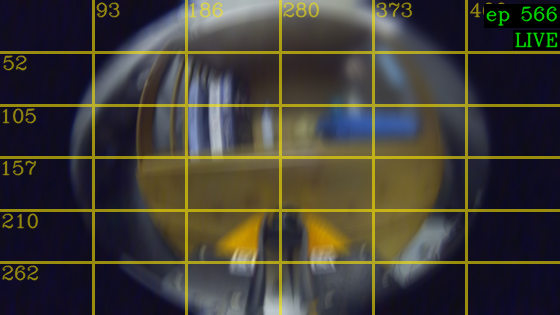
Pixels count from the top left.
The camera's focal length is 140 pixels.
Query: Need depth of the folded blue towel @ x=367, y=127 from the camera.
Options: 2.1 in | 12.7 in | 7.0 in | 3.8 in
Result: 7.0 in
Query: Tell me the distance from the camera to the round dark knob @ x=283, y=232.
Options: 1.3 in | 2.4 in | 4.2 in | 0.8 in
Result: 4.2 in
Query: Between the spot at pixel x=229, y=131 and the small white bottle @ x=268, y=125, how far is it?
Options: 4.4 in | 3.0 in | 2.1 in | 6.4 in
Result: 4.4 in
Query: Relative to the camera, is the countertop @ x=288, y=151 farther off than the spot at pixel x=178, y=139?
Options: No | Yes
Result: No
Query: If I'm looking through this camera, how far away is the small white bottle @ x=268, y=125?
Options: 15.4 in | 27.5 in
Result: 15.4 in
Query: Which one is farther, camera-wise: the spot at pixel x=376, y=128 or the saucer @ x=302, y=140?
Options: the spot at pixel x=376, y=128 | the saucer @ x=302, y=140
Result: the saucer @ x=302, y=140
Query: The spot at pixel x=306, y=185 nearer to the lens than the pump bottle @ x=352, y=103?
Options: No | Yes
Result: Yes
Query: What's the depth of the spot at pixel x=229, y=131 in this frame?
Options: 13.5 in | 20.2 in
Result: 13.5 in
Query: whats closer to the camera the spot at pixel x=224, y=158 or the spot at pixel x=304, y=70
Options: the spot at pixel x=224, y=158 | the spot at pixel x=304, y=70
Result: the spot at pixel x=224, y=158
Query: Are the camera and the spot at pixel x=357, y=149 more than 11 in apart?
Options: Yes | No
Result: No
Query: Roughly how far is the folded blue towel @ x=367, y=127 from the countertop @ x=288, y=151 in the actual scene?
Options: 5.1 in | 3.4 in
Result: 5.1 in
